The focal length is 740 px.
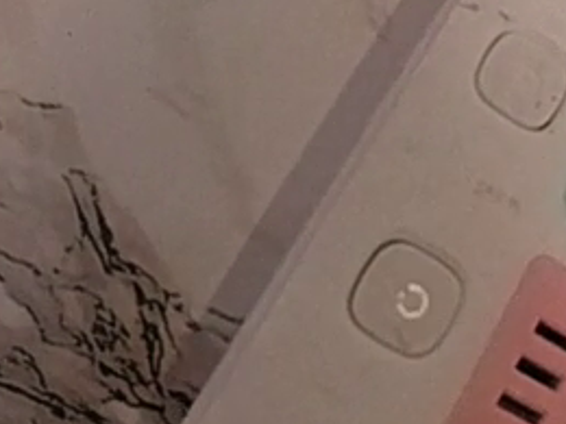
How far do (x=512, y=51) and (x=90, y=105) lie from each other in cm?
8.0

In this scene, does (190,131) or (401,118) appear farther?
(190,131)

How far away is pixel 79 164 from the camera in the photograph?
13.7 centimetres

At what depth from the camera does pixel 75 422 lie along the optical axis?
0.127m

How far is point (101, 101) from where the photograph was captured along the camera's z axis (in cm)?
14.0

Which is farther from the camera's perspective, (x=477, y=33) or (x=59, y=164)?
(x=59, y=164)

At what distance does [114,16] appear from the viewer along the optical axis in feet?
0.472

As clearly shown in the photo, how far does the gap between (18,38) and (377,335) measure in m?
0.093

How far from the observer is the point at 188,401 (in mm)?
129

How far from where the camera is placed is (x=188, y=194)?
5.41 inches

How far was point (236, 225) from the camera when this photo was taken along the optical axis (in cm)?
13.7

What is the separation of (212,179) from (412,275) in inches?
1.88

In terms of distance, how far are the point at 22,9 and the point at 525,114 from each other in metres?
0.101

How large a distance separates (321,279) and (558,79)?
0.053 metres

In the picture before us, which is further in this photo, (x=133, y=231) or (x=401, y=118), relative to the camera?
(x=133, y=231)

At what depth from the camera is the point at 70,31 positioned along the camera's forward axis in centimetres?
14.2

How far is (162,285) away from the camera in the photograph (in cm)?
13.3

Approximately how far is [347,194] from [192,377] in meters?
0.047

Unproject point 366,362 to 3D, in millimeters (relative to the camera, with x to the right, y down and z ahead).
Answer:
(12, 22, 104)

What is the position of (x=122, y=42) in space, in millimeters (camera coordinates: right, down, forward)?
(-32, -34, 143)

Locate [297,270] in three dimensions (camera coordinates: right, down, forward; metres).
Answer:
(0.002, 0.008, 0.106)
